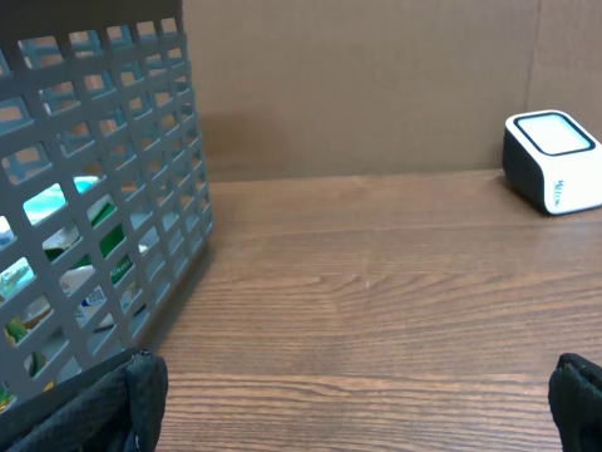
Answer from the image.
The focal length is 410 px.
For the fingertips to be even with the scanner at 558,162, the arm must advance 365 millimeters.
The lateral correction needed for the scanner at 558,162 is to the right.
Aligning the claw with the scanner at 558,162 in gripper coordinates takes 226 millimeters right and 62 millimeters down.
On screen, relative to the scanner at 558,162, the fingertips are lower.
